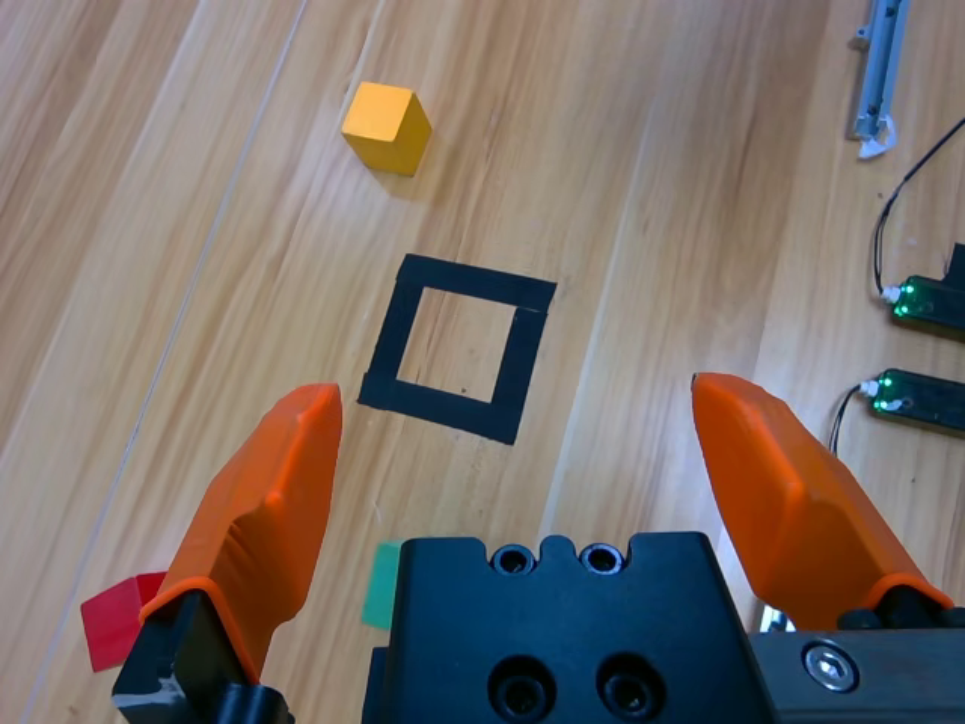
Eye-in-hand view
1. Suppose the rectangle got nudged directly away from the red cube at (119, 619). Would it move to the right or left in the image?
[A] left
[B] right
[B]
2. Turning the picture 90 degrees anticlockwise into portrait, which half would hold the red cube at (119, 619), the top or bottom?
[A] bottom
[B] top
[A]
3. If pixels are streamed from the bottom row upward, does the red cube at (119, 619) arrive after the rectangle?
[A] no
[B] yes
[A]
